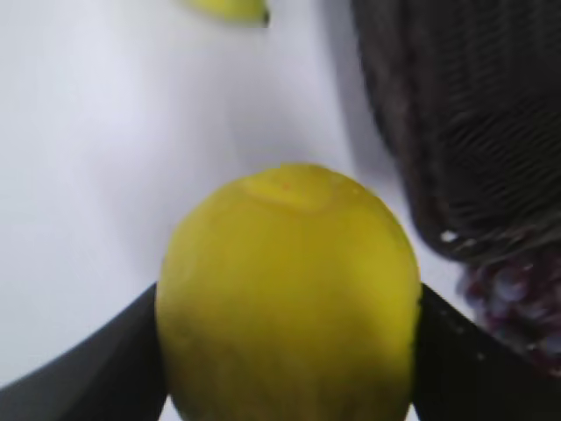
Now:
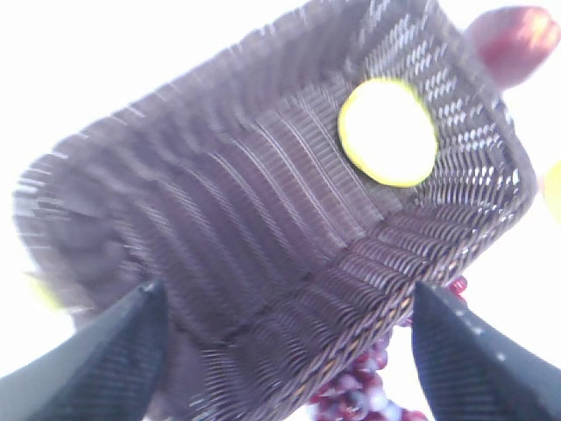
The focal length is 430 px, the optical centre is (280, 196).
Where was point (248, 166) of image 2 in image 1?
out of view
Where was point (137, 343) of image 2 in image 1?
on the gripper
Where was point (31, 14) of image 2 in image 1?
out of view
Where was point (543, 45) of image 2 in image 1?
out of view
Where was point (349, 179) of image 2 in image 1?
out of view
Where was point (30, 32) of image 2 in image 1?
out of view
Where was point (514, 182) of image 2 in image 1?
out of view
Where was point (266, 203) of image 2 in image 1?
out of view
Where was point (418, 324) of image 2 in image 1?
on the gripper
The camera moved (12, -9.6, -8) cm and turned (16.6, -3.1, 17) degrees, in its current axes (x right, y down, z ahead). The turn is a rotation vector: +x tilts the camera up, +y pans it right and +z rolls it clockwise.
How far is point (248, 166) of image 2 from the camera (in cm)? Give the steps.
Match in image 1: out of view, so can't triangulate
Depth: about 38.7 cm
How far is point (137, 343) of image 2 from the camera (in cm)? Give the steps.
Match in image 1: it moves with the camera, so can't triangulate
Depth: about 9.8 cm
